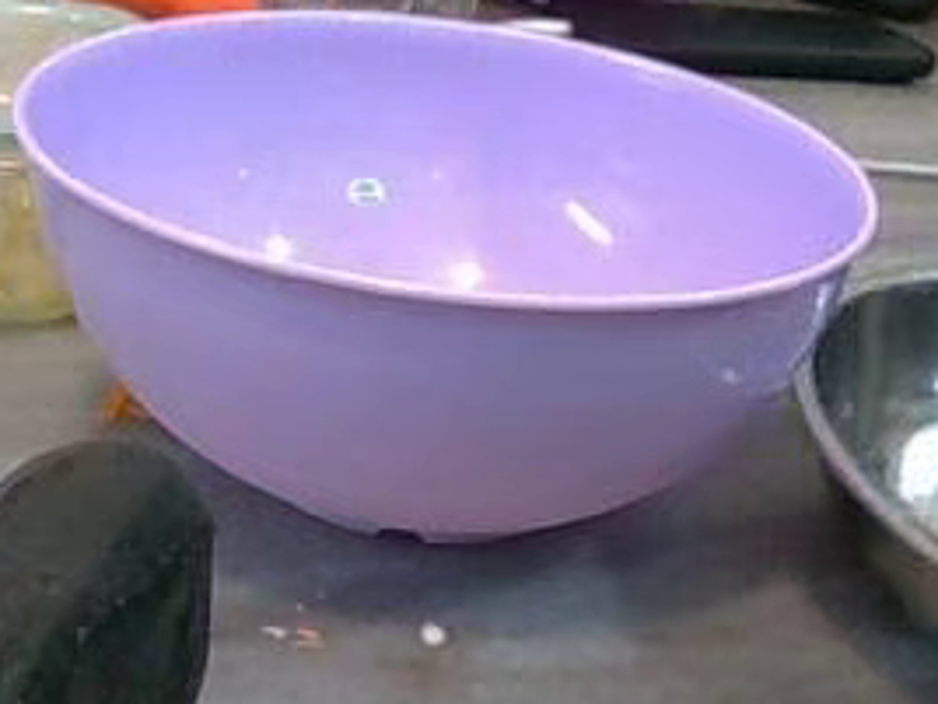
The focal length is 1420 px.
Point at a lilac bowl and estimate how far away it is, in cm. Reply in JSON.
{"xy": [323, 281], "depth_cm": 17.4}
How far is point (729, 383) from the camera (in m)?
0.20
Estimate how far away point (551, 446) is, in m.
0.19
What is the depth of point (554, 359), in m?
0.18
